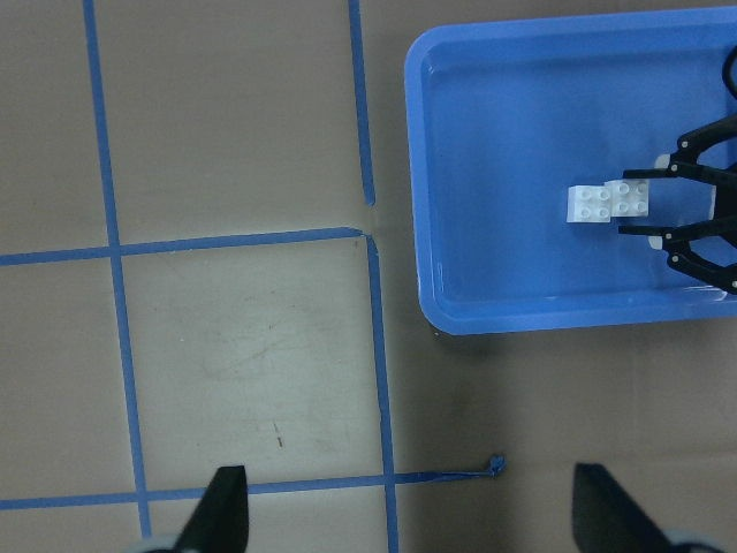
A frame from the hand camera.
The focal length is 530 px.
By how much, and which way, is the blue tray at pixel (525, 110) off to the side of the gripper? 5.1 inches to the right, more or less.
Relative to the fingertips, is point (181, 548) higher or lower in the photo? Point (181, 548) is lower in the photo.
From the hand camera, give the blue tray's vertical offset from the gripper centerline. Nudge it 6.9 inches up.
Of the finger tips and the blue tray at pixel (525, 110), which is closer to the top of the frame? The blue tray at pixel (525, 110) is closer to the top edge than the finger tips.
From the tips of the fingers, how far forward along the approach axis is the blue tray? Still 13.6 inches.
